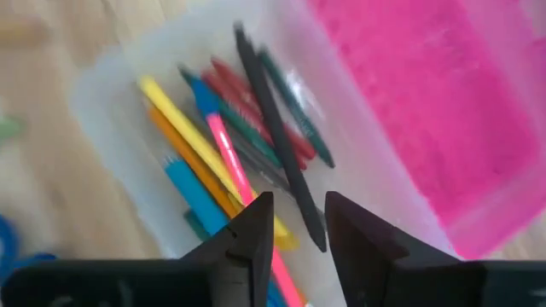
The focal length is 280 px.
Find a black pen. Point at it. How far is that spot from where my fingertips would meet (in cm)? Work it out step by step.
Where the fingertips would meet: at (300, 202), depth ≈ 10.9 cm
Black pen: at (249, 59), depth ≈ 16.7 cm
Ahead = object depth - fingertip depth = 16.7 - 10.9 = 5.8 cm
Right of the fingertips ≈ -2.5 cm
Down from the fingertips ≈ -7.7 cm
Distance = sqrt(ahead^2 + right^2 + down^2) = sqrt(5.8^2 + (-2.5)^2 + (-7.7)^2) = 10.0 cm
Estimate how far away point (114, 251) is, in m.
0.17
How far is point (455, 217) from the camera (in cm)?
19.8
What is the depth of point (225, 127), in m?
0.17
